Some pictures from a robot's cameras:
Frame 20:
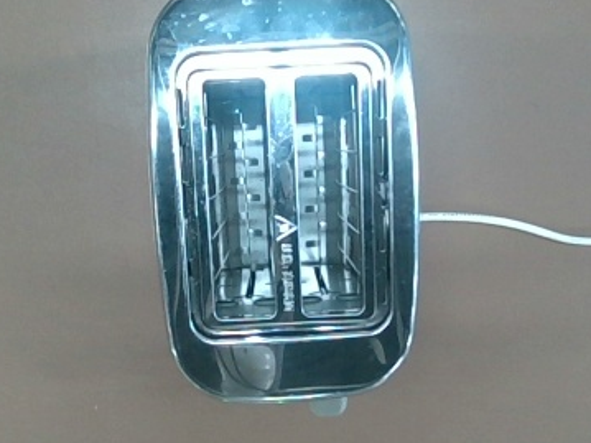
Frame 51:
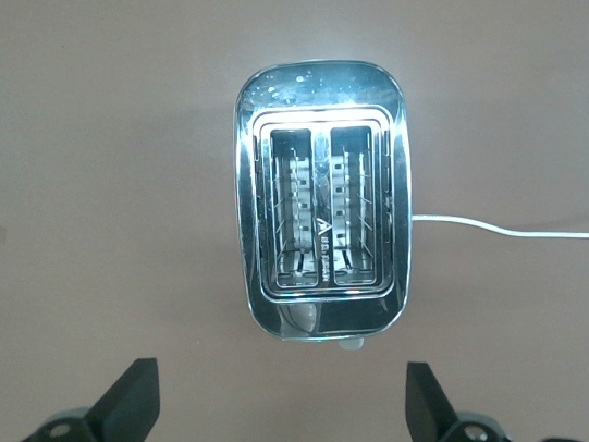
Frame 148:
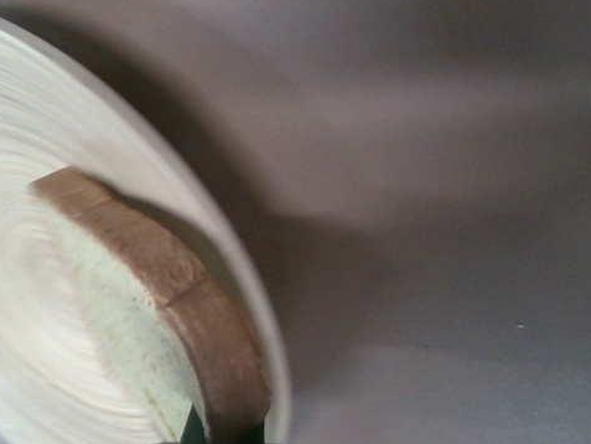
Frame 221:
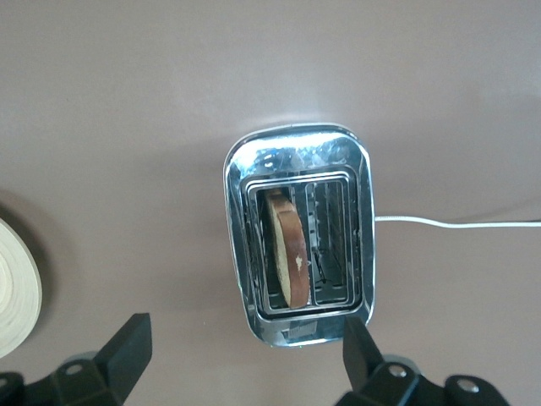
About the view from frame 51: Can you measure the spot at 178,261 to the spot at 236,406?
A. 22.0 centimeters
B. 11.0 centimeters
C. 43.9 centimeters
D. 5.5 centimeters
A

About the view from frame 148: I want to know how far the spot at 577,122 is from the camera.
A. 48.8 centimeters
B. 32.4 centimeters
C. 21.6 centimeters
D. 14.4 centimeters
D

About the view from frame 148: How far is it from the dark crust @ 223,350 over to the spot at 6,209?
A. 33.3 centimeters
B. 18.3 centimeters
B

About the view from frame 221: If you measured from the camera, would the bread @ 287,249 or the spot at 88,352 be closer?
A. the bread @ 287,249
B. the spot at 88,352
A

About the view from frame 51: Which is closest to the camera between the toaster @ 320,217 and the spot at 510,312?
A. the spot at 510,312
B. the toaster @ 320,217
B

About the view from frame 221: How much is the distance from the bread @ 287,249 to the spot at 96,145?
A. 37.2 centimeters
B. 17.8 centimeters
A

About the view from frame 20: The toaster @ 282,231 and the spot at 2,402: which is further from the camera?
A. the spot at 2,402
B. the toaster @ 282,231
A

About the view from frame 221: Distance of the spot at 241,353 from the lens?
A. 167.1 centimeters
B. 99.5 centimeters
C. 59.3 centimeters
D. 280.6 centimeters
C

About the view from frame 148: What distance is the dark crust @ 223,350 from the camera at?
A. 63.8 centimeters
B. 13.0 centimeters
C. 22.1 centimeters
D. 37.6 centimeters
B

